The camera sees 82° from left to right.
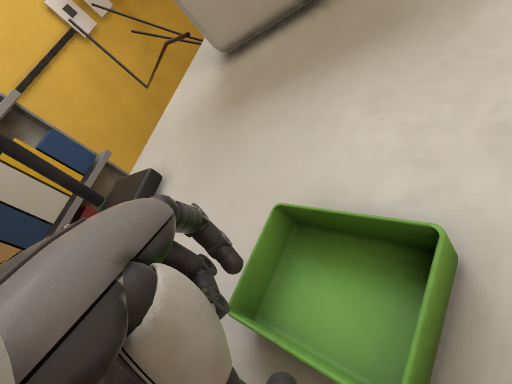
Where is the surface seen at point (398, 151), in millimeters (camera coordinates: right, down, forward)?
(110, -31, 230)

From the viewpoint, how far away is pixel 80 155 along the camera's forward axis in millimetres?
1339

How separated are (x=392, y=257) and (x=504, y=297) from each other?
0.056 metres

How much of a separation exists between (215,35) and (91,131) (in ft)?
4.683

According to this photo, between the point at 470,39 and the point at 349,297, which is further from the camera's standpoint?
the point at 470,39

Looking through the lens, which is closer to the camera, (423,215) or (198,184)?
(423,215)

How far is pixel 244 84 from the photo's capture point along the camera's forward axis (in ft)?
1.578

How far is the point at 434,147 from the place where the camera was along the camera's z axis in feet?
0.697

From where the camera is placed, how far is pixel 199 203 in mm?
374

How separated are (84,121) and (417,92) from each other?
1828 mm

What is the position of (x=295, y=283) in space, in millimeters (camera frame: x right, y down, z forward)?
(30, 68, 222)

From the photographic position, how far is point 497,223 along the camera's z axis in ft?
0.540

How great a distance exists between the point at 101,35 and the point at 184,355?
220.5 centimetres

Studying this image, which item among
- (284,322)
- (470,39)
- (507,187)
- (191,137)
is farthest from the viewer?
(191,137)

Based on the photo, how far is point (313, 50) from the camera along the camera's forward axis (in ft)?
1.304

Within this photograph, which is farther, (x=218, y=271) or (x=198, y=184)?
(x=198, y=184)

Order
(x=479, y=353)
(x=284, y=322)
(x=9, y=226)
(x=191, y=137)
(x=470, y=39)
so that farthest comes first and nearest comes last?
(x=9, y=226)
(x=191, y=137)
(x=470, y=39)
(x=284, y=322)
(x=479, y=353)

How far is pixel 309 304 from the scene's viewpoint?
0.676 feet

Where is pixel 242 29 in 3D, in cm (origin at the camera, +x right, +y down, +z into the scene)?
(-2.4, -29.3, 53.4)

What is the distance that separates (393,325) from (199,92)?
549 mm

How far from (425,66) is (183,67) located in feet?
7.472

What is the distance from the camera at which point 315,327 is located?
0.195 metres

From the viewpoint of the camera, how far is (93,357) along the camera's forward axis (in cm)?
5.4
